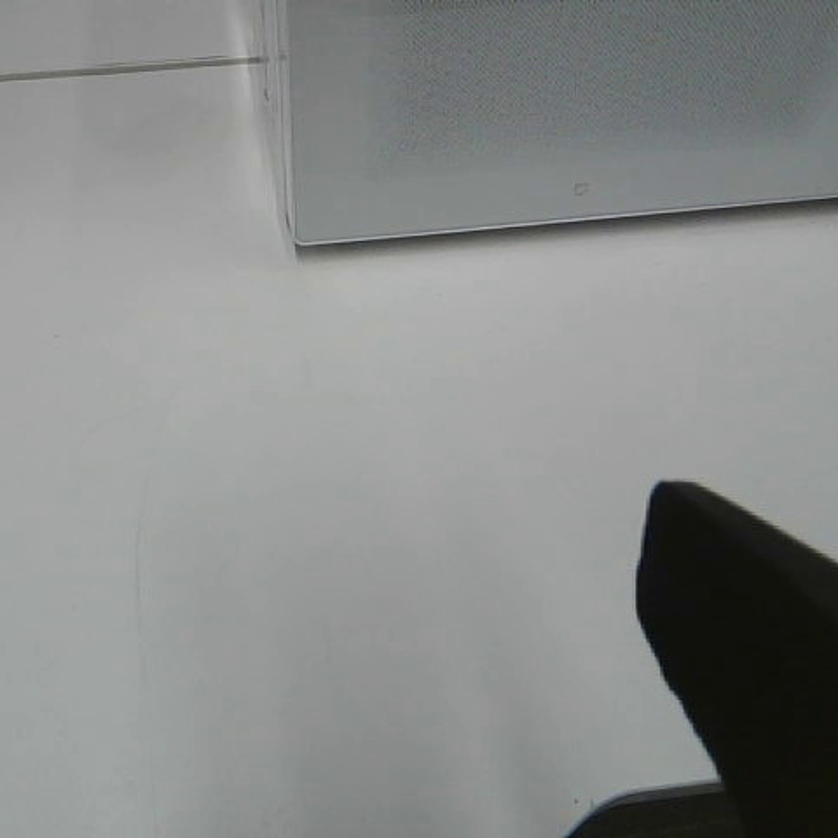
Operator: Identify whether the end effector should move up or down in the wrist image to point at the microwave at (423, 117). Format: JSON
Robot: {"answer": "up"}
Operator: Teleop check — nudging the hand 85 centimetres forward, would it still be short of the microwave? Format: JSON
Robot: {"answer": false}
Operator: sideways move needed to align with the microwave? [centimetres] Format: JSON Use signs: + is right.
Robot: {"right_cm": 7.2}
